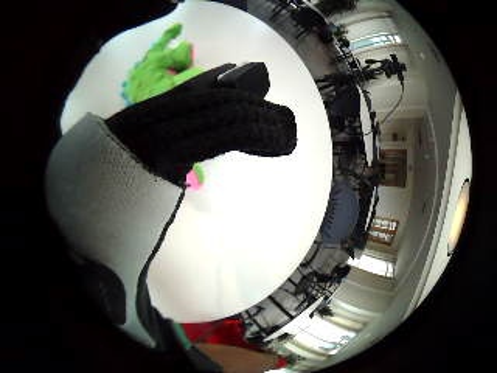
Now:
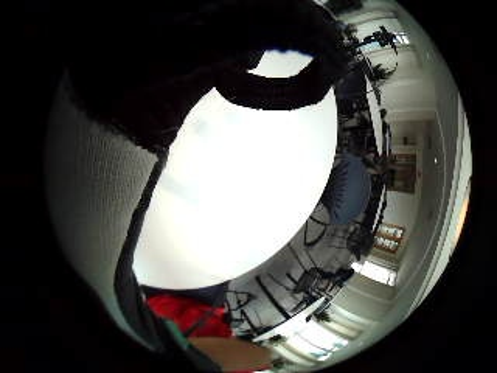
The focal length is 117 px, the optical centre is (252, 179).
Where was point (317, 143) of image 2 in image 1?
[311, 211]
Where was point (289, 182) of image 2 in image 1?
[285, 253]
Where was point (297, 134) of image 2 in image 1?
[294, 214]
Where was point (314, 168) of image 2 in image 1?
[307, 233]
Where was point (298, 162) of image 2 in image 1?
[294, 236]
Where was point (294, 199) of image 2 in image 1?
[289, 261]
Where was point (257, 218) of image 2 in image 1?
[261, 280]
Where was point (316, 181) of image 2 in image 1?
[307, 240]
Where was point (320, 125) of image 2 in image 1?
[316, 191]
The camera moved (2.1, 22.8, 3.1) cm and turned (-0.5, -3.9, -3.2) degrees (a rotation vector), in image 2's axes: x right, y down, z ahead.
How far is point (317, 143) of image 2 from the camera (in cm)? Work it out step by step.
Match in image 1: (311, 211)
Lens distortion: too large to triangulate
Depth ≈ 32.0 cm
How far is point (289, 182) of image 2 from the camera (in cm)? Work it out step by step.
Match in image 1: (285, 253)
Lens distortion: too large to triangulate
Depth ≈ 28.6 cm
